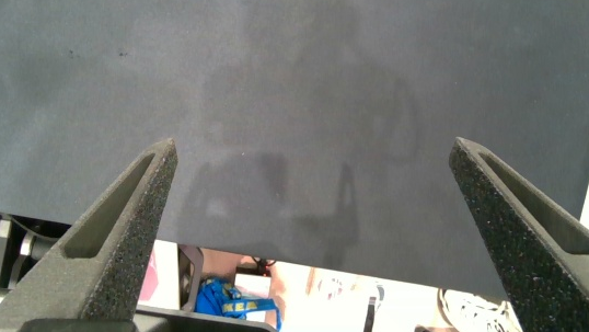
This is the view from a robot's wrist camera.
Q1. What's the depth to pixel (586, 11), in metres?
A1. It's roughly 0.292 metres from the lens.

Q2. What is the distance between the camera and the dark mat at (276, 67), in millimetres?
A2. 257 millimetres.

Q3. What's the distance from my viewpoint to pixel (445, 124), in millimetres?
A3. Its depth is about 279 millimetres.

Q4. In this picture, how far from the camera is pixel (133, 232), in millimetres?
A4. 86 millimetres, roughly.

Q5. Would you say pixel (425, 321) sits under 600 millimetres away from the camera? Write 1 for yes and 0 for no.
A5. 0

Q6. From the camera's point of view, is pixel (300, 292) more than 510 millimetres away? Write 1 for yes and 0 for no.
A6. 1

